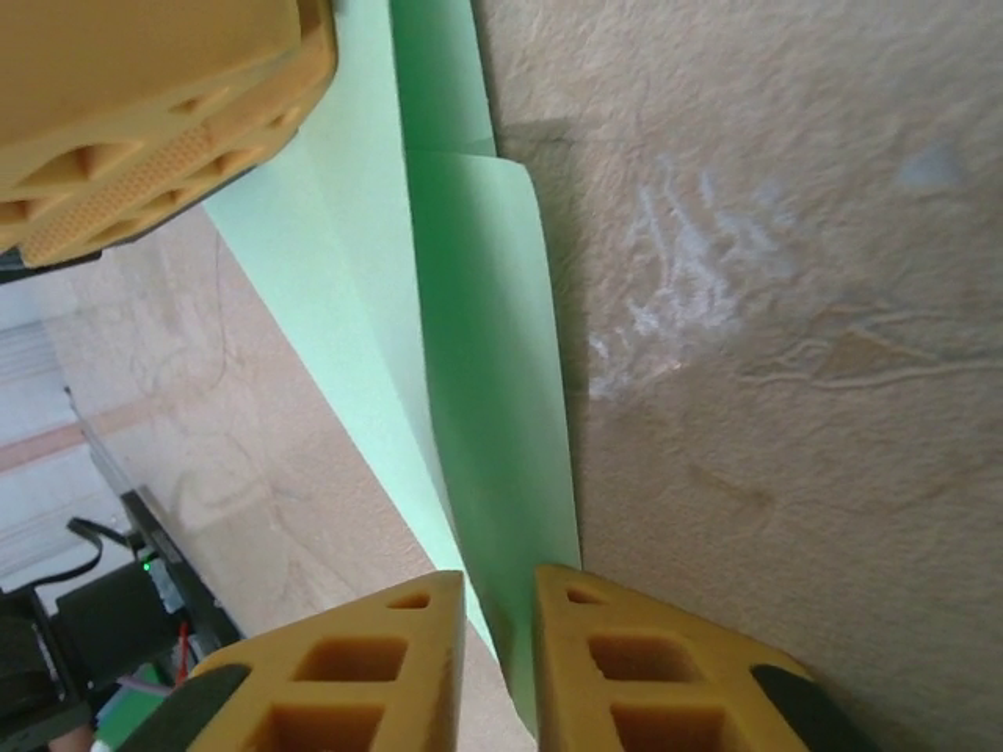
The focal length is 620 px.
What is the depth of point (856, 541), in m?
0.05
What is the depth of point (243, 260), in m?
0.13
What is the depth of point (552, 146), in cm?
6.4
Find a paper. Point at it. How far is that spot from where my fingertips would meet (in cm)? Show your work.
Where the fingertips would meet: at (502, 594), depth ~ 9.4 cm
Paper: at (419, 325), depth ~ 8.7 cm
Ahead = object depth - fingertip depth = 8.7 - 9.4 = -0.7 cm
Right of the fingertips ~ -1.2 cm
Down from the fingertips ~ -4.1 cm
Total distance = sqrt(ahead**2 + right**2 + down**2) = sqrt((-0.7)**2 + (-1.2)**2 + (-4.1)**2) = 4.3 cm
